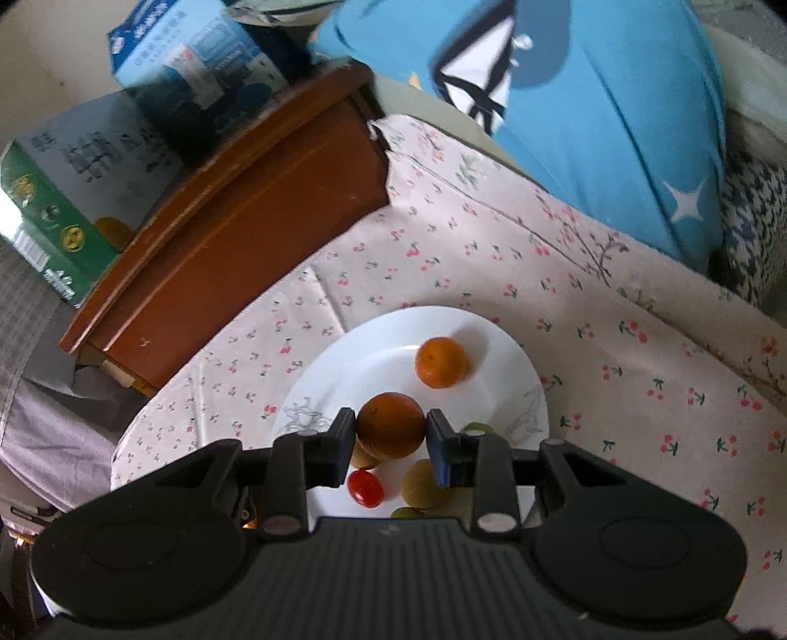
what's the real distance the white ceramic plate near <373, 361> to the cardboard box near <110, 174>
A. 400 mm B. 190 mm
A. 400 mm

The small orange near <441, 358>: how wide?
A. 33 mm B. 22 mm
A. 33 mm

